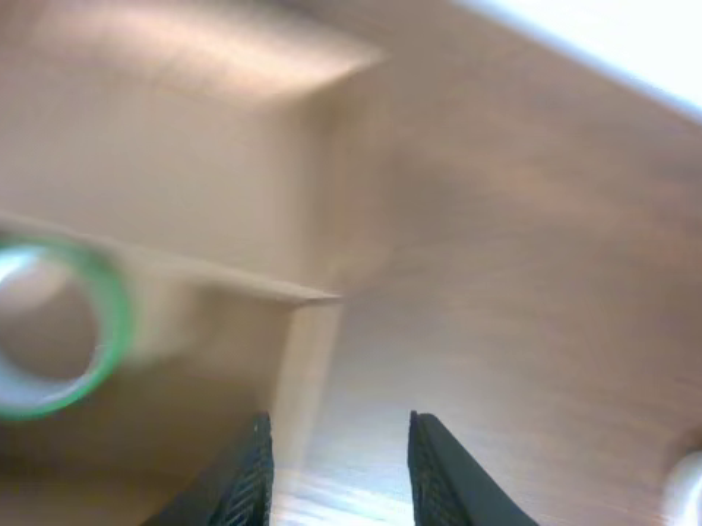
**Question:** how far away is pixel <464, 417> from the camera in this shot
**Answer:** 14 in

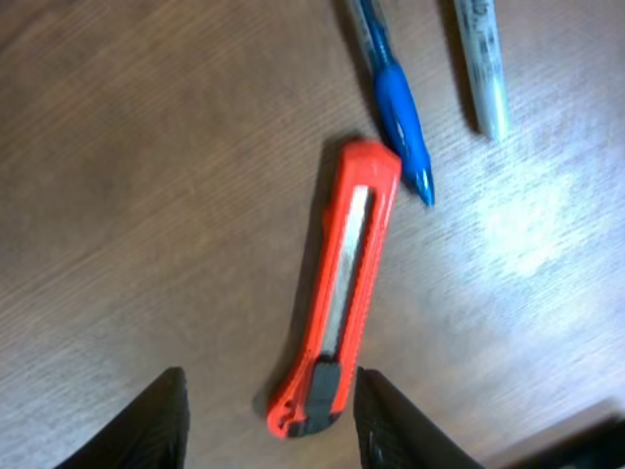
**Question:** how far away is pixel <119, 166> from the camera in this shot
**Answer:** 6 in

